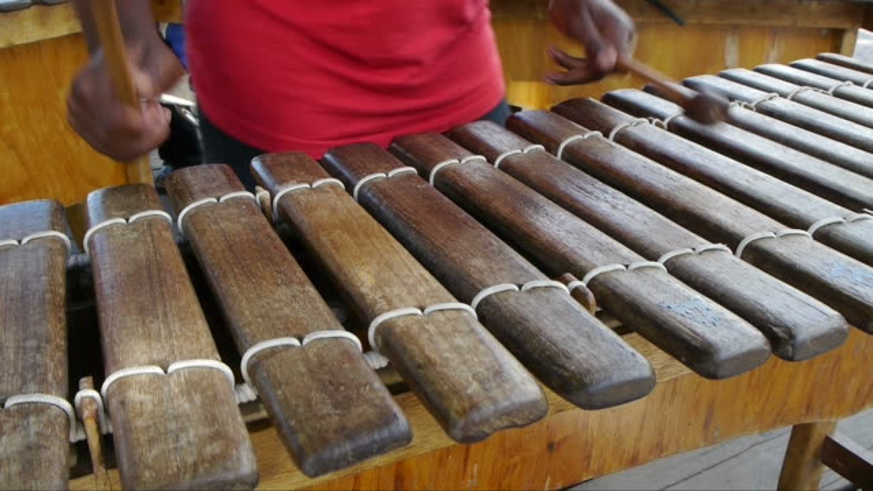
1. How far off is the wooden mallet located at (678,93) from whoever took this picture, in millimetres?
Approx. 1282 mm
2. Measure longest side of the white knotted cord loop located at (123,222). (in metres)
Approx. 0.070 m
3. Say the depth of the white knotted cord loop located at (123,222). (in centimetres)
Approx. 104.6 cm
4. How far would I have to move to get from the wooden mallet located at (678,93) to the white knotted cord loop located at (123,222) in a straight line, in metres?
Approx. 0.545 m
